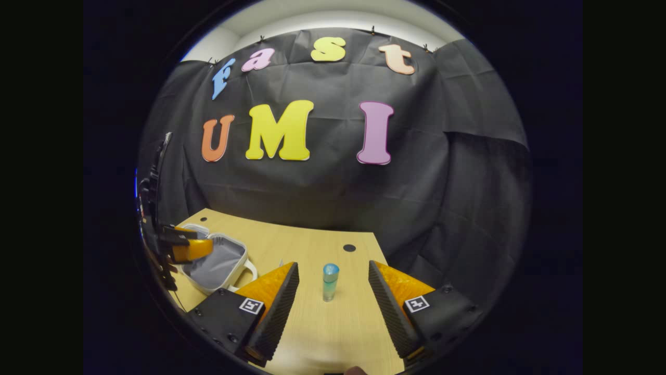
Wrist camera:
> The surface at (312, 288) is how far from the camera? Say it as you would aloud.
Fifty centimetres
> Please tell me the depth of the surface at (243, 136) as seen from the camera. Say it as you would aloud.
Eighty-one centimetres
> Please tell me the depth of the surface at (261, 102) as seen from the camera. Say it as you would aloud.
Seventy-three centimetres
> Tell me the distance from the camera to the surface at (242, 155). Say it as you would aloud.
Eighty-four centimetres
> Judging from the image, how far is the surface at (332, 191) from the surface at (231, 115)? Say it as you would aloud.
Eighty-one centimetres
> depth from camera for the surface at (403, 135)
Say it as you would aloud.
Seventy-five centimetres
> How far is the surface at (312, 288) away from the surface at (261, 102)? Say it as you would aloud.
One hundred three centimetres
